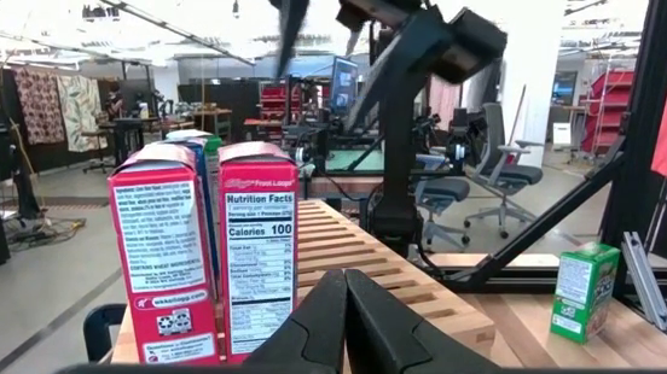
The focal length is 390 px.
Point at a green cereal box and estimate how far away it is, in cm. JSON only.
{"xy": [587, 264], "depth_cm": 48.9}
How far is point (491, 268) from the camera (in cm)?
64.9
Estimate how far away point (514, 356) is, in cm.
49.5
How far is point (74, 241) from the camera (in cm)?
352.2
